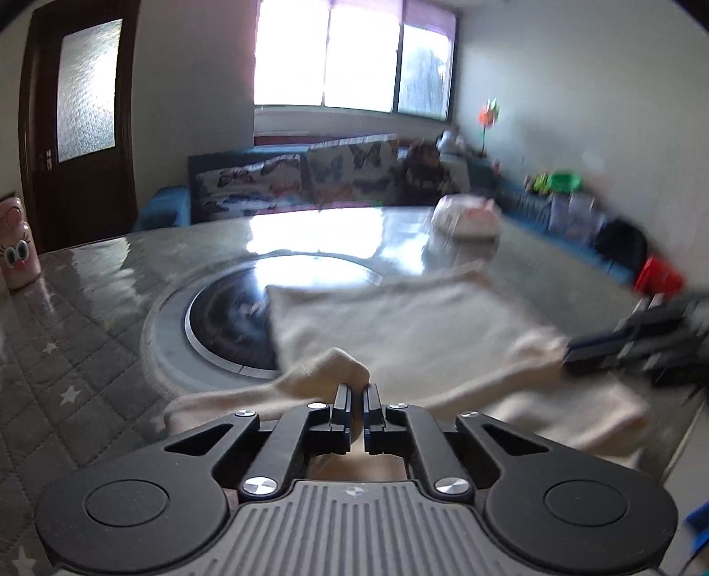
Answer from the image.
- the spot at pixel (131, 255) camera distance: 0.44 metres.
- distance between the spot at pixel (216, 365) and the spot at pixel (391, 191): 1.94 metres.
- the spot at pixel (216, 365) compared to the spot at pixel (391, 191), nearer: The spot at pixel (216, 365).
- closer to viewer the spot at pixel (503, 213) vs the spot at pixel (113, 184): The spot at pixel (113, 184).
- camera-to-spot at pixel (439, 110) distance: 2.85 metres.
